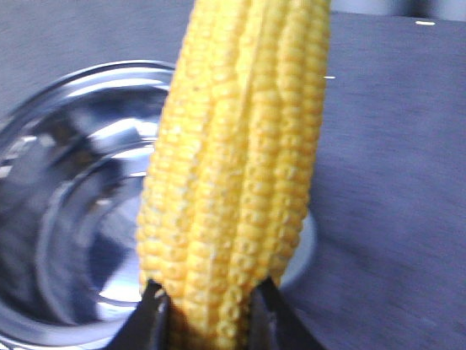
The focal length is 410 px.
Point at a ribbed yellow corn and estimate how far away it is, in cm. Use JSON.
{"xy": [223, 211], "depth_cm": 9.0}
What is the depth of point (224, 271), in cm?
9.1
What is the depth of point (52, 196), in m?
0.381
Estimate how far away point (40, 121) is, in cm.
35.9
